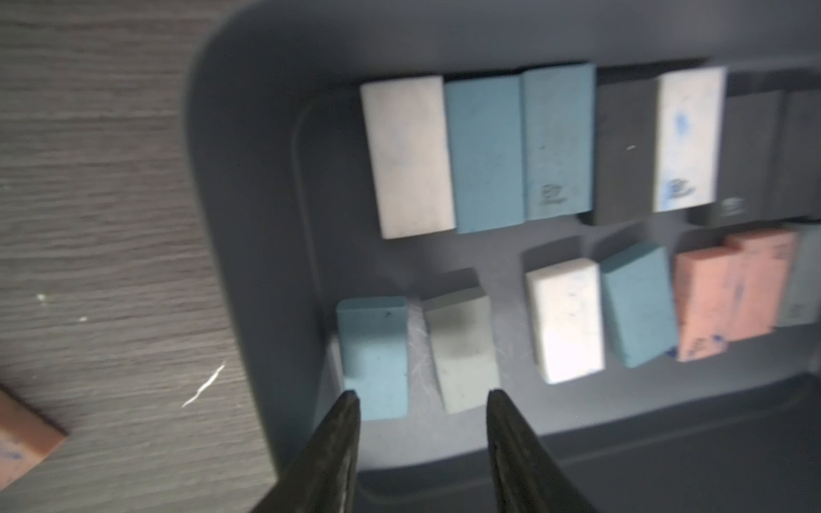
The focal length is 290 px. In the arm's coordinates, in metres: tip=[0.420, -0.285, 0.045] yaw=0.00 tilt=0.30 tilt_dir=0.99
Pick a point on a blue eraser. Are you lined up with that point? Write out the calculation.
Blue eraser: at (373, 355)
Going straight down, the gripper lands at: (411, 378)
Gap right in the picture ≈ -0.014 m
Gap up in the picture ≈ 0.010 m
Picture right, in the arm's axes = (cos(yaw), sin(yaw)) = (cos(0.00), sin(0.00)) = (1.000, 0.000)
Picture up, in the arm's axes = (-sin(yaw), cos(yaw)) = (0.000, 1.000)
Move = gap right × picture right + gap up × picture up = -0.014 × (1.000, 0.000) + 0.010 × (0.000, 1.000) = (-0.014, 0.010) m
New position = tip + move = (0.420, -0.285) + (-0.014, 0.010) = (0.406, -0.275) m
Length of the move = √((-0.014)² + 0.010²) = 0.017 m
Lined up (within 0.02 m)? 0.017 < 0.02, so yes
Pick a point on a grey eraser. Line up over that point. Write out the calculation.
Grey eraser: at (462, 351)
Going straight down, the gripper lands at: (411, 378)
Gap right in the picture ≈ 0.021 m
Gap up in the picture ≈ 0.008 m
Picture right, in the arm's axes = (cos(yaw), sin(yaw)) = (cos(0.00), sin(0.00)) = (1.000, 0.000)
Picture up, in the arm's axes = (-sin(yaw), cos(yaw)) = (0.000, 1.000)
Move = gap right × picture right + gap up × picture up = 0.021 × (1.000, 0.000) + 0.008 × (0.000, 1.000) = (0.021, 0.008) m
New position = tip + move = (0.420, -0.285) + (0.021, 0.008) = (0.441, -0.277) m
Length of the move = √(0.021² + 0.008²) = 0.022 m
Already lined up (within 0.02 m)? 0.022 ≥ 0.02, so no
